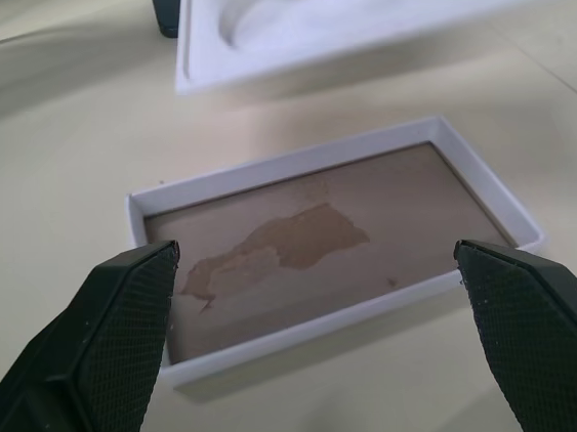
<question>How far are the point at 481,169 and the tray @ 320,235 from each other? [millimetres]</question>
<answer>That's roughly 100 millimetres.</answer>
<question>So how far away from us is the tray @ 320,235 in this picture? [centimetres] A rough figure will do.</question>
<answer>That's 20 centimetres.</answer>
